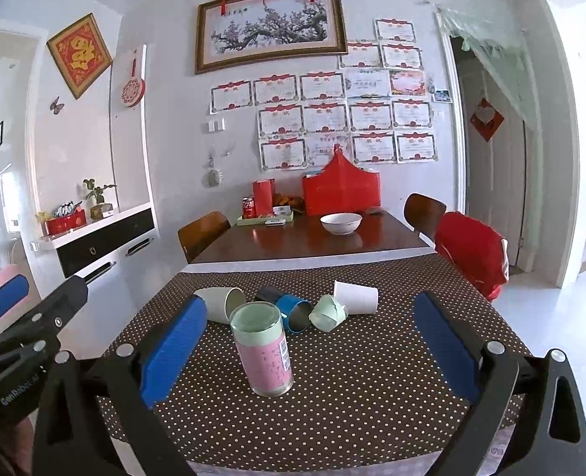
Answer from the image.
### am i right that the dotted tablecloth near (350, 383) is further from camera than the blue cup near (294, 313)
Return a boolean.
False

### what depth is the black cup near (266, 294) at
0.522 m

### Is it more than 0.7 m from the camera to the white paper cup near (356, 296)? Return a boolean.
False

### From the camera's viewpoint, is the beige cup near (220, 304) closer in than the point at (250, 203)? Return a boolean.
True

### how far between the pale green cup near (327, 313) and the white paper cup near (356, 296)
0.069 m

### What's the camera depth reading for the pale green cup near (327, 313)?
0.464 m

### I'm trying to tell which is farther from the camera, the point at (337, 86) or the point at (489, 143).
The point at (489, 143)

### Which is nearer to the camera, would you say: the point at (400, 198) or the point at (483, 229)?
The point at (483, 229)

